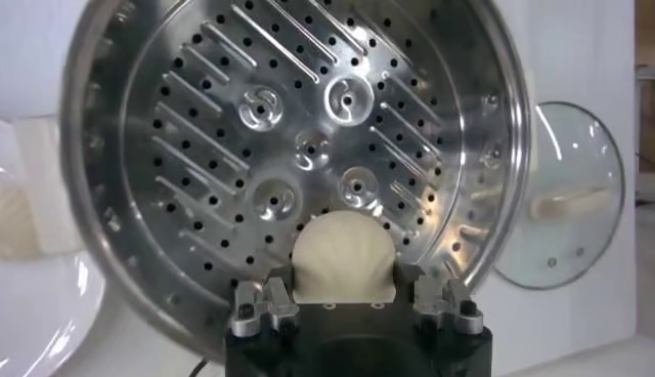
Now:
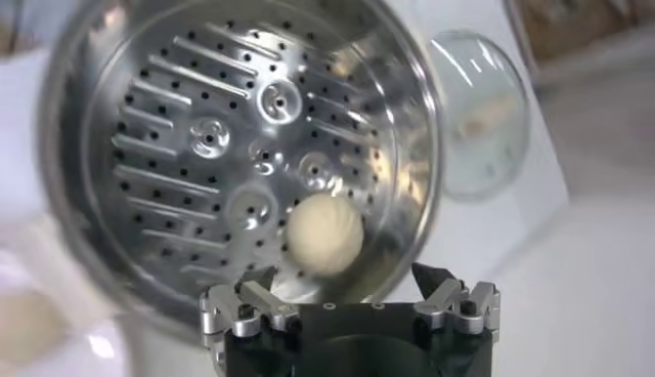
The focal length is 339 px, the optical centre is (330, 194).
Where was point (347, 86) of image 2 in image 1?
[427, 109]
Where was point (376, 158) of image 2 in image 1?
[429, 199]
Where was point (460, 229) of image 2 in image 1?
[492, 313]
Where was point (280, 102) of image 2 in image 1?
[348, 101]
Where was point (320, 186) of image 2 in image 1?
[357, 205]
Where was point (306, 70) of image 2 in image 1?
[389, 77]
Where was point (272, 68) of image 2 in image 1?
[354, 61]
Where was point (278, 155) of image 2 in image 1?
[325, 155]
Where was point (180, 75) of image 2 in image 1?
[256, 33]
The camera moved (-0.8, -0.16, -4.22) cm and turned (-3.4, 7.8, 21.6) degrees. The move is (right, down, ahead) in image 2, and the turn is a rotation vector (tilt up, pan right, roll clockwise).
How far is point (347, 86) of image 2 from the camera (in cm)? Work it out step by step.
In image 1: (427, 109)
Lens distortion: small
With the camera's turn undone = (427, 109) rotated by (3.4, -7.8, -21.6) degrees = (340, 69)
Shift in y = 69 - 86 = -17 px
Pixels from centre = 69 - 194 = -125 px
Depth = (focal length * move down - pixels from centre * move ahead) / shift = (339 * (-0.16) - (-125) * (-4.22)) / (-17) = (-54.24 - 527.5) / (-17) = -581.74 / (-17) = 34.2 cm
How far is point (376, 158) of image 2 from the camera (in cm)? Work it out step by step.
In image 1: (429, 199)
Lens distortion: small
With the camera's turn undone = (429, 199) rotated by (3.4, -7.8, -21.6) degrees = (373, 152)
Shift in y = 152 - 158 = -6 px, too small to triangulate
Depth by eye ~ 35.1 cm
